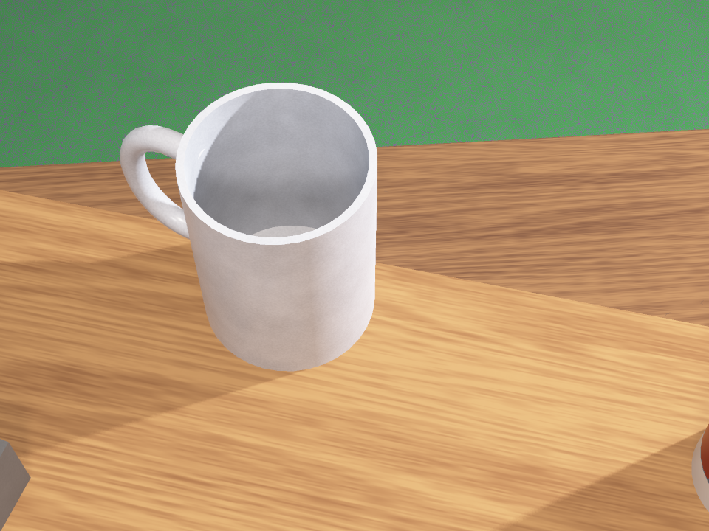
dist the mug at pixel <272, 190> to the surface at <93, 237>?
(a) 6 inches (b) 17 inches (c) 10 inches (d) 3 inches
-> (d) 3 inches
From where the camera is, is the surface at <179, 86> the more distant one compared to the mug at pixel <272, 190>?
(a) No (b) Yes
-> (b) Yes
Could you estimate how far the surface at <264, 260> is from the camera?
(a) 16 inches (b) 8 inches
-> (a) 16 inches
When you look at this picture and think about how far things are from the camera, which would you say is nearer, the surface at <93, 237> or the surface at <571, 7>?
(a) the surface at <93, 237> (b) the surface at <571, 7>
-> (a) the surface at <93, 237>
